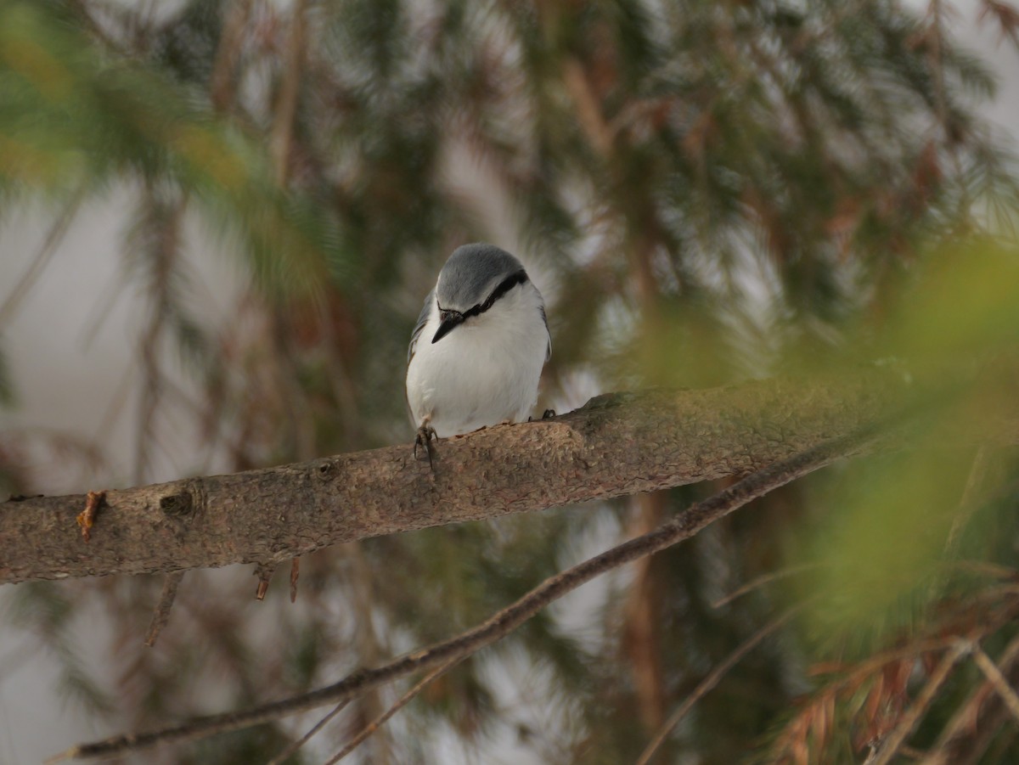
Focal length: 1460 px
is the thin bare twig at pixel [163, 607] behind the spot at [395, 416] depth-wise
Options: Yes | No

No

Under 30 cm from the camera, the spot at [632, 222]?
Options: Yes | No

No

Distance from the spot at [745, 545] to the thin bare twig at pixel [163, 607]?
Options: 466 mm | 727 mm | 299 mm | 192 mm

299 mm

